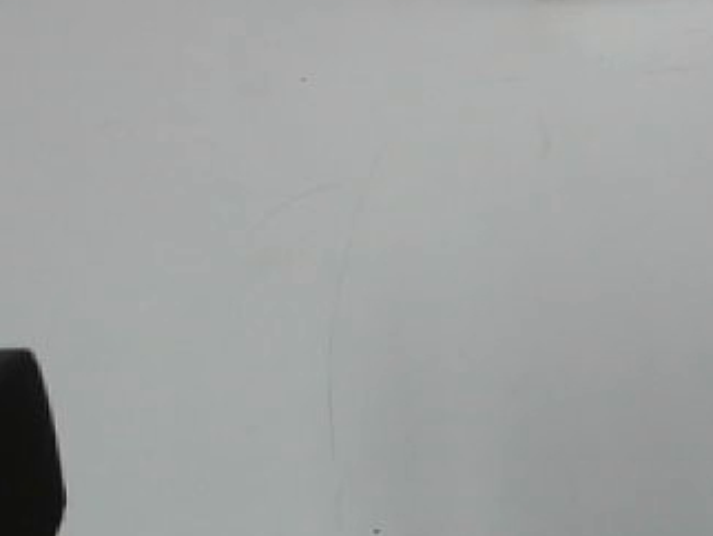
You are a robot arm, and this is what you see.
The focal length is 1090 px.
Question: Order the spot at pixel [149, 322] and the spot at pixel [133, 40] by distance to the camera: which is closest? Use a full sentence.
Answer: Of the spot at pixel [133, 40] and the spot at pixel [149, 322], the one nearer the lens is the spot at pixel [149, 322].

Question: How much farther from the camera is the spot at pixel [457, 32] than the spot at pixel [375, 534]? Round it. Use a full sentence.
Answer: The spot at pixel [457, 32] sits deeper in the scene than the spot at pixel [375, 534], by 13 centimetres.

Question: Is the gap between the camera and the spot at pixel [463, 366] smaller than 50 centimetres?
Answer: Yes

Question: Along the viewing direction, how far away is the spot at pixel [683, 87]? Round it. Use a full sentence.
Answer: From the lens, the spot at pixel [683, 87] is about 48 centimetres away.

